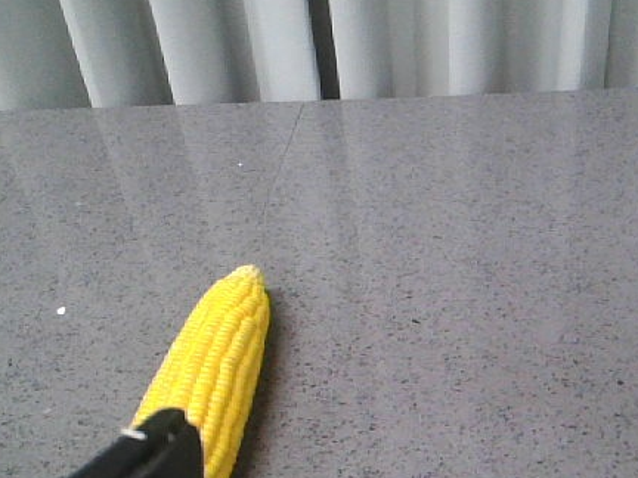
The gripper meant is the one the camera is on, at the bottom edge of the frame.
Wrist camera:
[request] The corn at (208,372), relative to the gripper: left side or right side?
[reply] Left
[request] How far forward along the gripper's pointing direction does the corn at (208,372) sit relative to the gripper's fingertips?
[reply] ~21 centimeters
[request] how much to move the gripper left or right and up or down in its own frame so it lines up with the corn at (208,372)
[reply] Left by 11 centimeters / down by 11 centimeters
